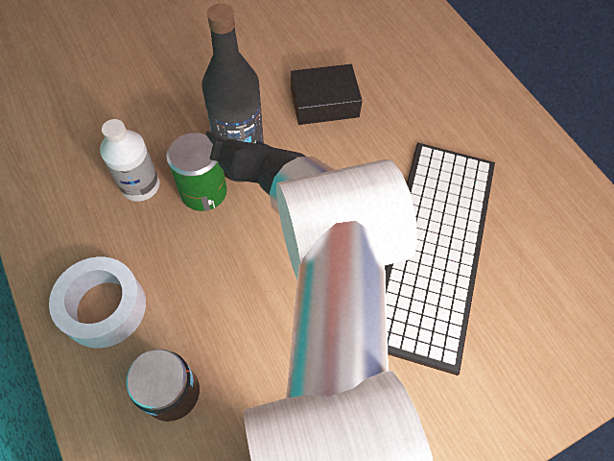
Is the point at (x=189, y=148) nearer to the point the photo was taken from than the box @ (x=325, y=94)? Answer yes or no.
yes
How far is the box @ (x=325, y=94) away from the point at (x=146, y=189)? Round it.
Around 13 inches, point to point.
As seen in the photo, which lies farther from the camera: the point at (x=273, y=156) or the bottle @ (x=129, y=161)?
That's the bottle @ (x=129, y=161).
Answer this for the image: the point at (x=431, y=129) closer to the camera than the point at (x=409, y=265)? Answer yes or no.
no
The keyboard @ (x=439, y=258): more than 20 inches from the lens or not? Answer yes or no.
yes
